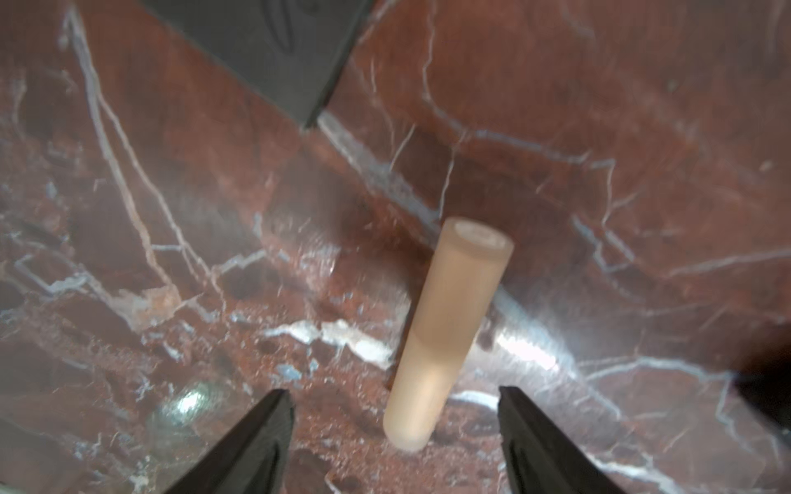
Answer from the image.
After mirroring the image left-to-right, would the marble sit to the right or left of the beige tube?

right

In image coordinates where x increases rightward, what sign, positive or negative, does the horizontal displacement from the marble to the beige tube have?

positive

